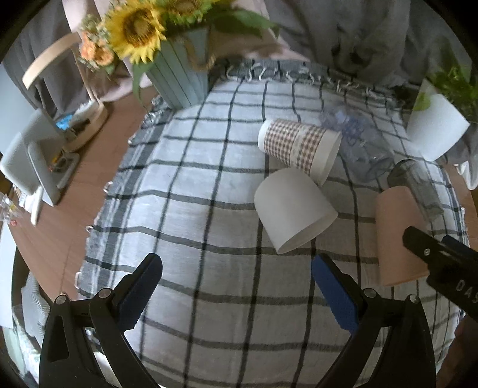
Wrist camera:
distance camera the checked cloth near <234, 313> 16.4 centimeters
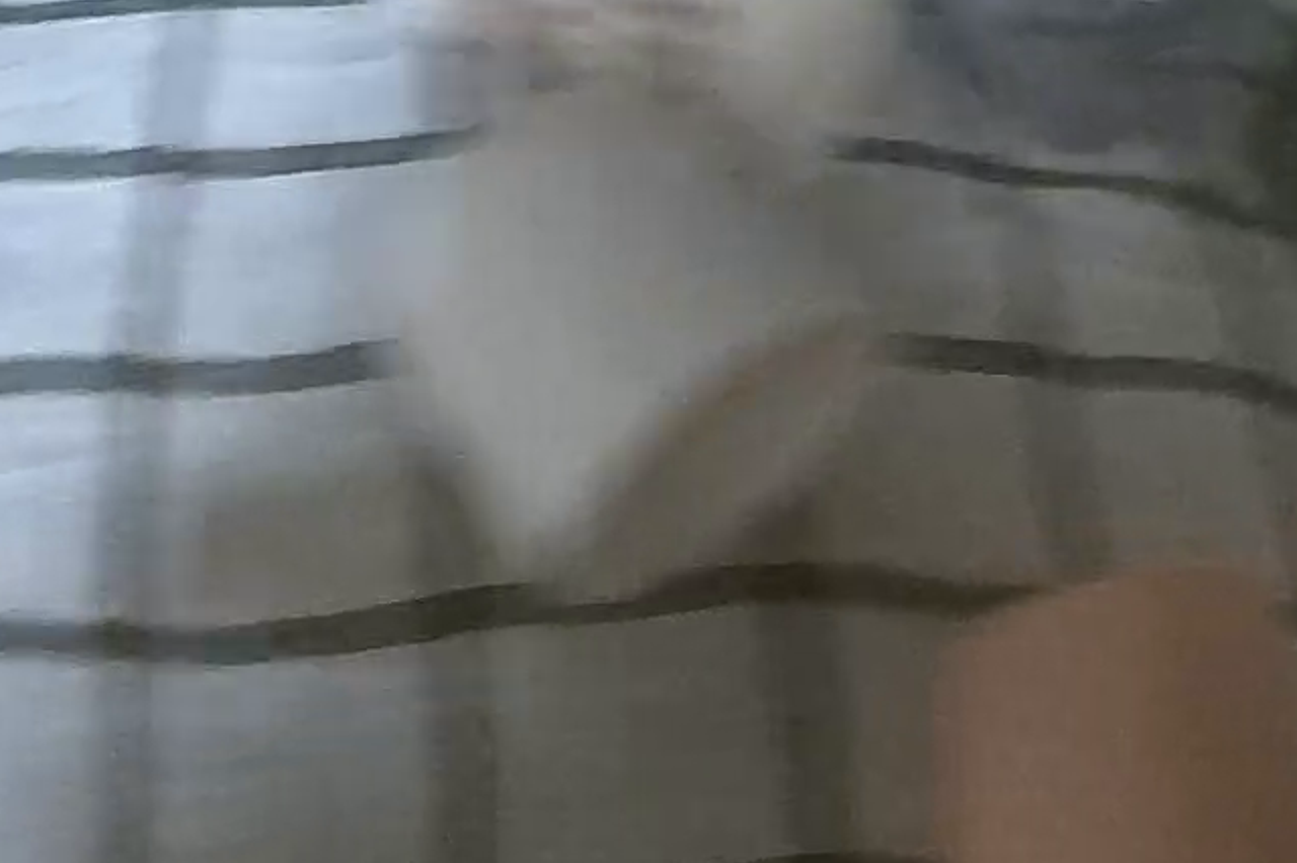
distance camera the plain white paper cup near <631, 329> 17.0 centimeters
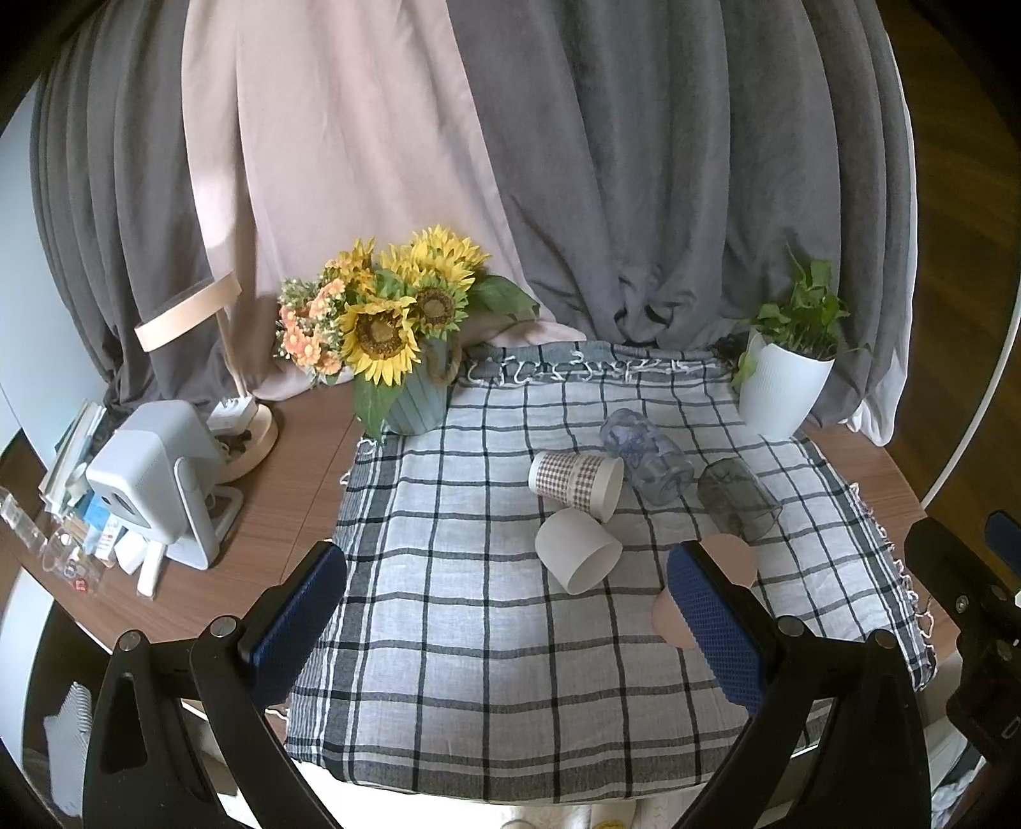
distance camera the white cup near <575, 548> 33.7 centimeters
